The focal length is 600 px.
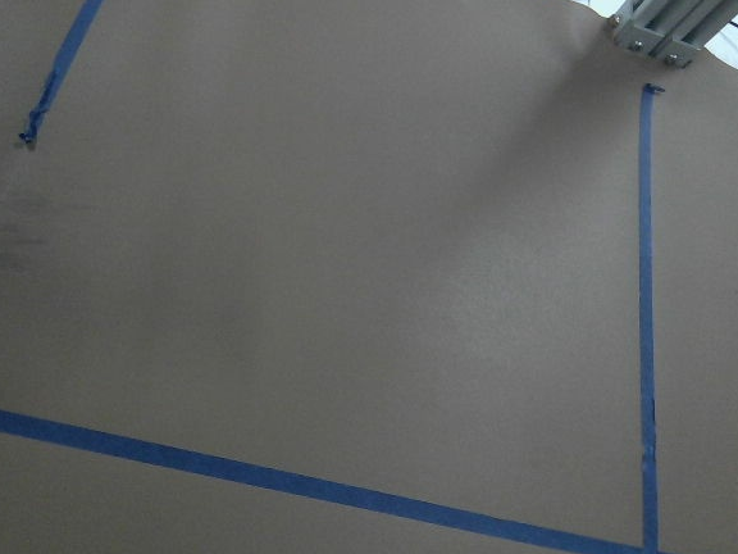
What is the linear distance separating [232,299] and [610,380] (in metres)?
0.233

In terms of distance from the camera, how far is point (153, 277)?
0.324 m

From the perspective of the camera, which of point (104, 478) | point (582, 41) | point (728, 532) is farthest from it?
point (582, 41)

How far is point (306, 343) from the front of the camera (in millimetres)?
332

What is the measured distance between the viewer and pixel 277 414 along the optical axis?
31.4 cm

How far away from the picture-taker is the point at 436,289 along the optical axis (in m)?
0.364

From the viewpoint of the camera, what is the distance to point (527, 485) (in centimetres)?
33.1

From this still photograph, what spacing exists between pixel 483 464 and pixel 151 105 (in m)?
0.287

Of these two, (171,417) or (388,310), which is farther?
(388,310)

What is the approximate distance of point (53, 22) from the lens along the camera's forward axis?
365mm

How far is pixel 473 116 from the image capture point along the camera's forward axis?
1.377 ft

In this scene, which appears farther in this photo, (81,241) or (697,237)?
(697,237)

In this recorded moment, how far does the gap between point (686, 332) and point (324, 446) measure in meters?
0.252

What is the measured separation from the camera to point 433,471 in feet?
1.058

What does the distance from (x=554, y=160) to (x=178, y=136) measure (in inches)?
9.98

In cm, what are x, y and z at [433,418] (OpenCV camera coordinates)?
(3.6, 7.9, 33.4)

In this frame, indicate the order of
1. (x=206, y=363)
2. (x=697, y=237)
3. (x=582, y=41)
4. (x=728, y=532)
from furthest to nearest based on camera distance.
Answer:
1. (x=582, y=41)
2. (x=697, y=237)
3. (x=728, y=532)
4. (x=206, y=363)

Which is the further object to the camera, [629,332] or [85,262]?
[629,332]

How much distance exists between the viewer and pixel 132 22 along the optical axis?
37.9 centimetres

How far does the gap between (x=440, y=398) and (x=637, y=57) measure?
0.333 m

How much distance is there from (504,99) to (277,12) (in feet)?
0.561

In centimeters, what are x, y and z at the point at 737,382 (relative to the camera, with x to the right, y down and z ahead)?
(23.9, 6.9, 39.0)

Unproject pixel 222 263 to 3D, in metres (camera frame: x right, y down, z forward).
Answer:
(-0.083, -0.008, 0.336)
